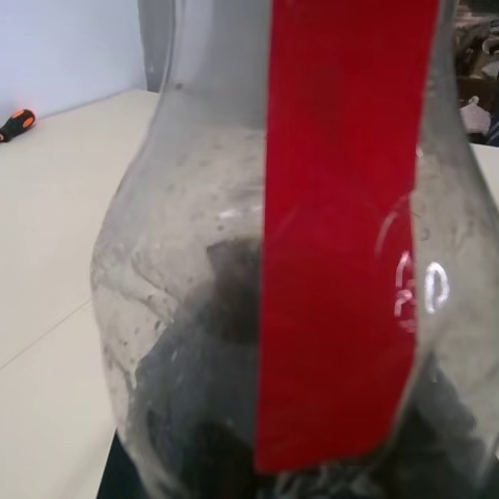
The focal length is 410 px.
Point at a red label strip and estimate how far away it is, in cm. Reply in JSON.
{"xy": [344, 230], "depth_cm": 6.5}
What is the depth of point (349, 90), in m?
0.064
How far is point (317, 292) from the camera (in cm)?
6.5
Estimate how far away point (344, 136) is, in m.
0.065
